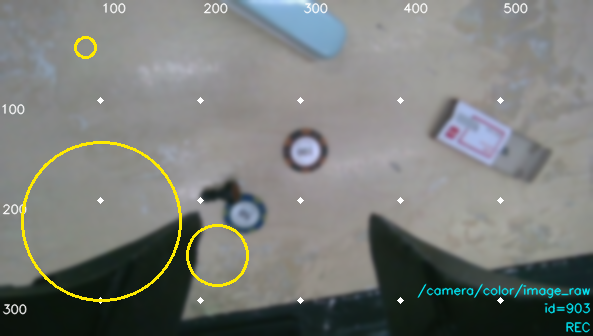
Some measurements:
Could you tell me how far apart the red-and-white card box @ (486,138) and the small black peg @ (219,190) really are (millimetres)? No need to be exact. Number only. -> 249
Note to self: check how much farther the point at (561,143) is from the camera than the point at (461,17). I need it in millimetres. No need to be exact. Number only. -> 52
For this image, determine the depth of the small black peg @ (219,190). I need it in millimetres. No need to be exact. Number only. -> 263
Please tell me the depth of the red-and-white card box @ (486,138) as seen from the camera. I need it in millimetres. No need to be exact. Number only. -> 278
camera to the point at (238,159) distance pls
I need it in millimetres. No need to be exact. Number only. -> 267
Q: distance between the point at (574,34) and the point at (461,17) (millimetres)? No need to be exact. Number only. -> 114
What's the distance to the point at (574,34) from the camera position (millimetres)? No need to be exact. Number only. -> 271
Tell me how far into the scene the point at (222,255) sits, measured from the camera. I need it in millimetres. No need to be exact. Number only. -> 294
